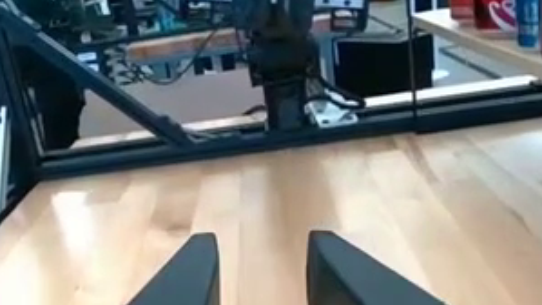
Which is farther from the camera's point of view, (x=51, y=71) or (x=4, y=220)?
(x=51, y=71)

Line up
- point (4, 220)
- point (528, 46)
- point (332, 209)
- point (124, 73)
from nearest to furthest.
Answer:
point (528, 46), point (332, 209), point (4, 220), point (124, 73)

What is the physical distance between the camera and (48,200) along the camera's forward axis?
70.3 cm

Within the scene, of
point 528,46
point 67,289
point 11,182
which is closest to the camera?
point 528,46

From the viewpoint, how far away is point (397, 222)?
53.8 cm

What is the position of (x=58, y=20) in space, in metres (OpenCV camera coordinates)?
(-0.793, -0.491, 2.149)

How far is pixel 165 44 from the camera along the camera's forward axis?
6.761ft

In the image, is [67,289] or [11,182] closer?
[67,289]

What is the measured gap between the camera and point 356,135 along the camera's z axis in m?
0.77

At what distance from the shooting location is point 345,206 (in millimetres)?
585

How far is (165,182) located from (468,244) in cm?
36.5

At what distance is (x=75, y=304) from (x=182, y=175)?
0.927ft

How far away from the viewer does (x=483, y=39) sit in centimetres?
51.1

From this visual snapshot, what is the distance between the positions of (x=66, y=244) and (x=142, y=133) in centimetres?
30.2

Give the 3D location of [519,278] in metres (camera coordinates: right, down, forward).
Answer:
(0.173, 0.089, 0.433)

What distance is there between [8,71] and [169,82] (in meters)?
1.33

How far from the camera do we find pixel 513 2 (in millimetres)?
474

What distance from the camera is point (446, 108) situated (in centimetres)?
77.3

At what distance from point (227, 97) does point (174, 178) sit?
1269 mm

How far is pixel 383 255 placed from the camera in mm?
484

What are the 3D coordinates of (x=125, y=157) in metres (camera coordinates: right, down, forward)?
(-0.193, 0.006, 0.770)

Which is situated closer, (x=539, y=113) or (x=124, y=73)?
(x=539, y=113)

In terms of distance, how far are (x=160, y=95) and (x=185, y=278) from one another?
1.99 m
